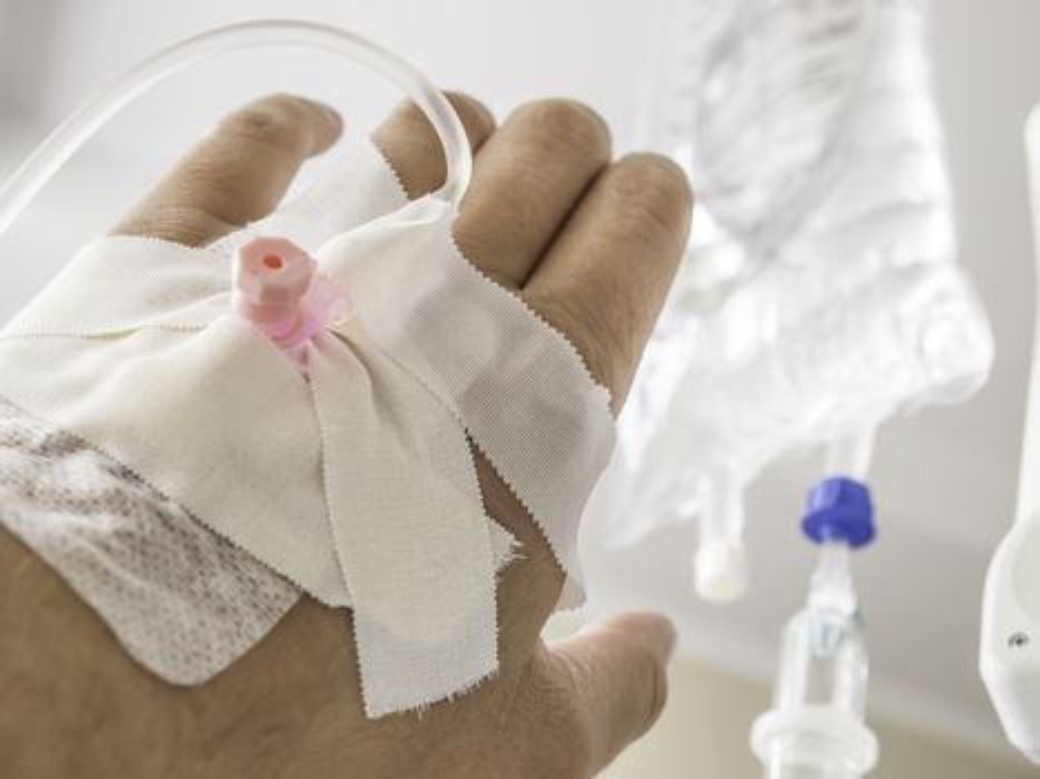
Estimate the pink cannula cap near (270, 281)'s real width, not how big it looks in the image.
0.9 cm
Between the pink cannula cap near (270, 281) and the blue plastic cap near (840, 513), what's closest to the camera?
The pink cannula cap
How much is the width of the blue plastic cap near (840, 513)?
1.3 cm
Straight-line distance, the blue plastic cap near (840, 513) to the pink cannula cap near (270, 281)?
15.0 cm
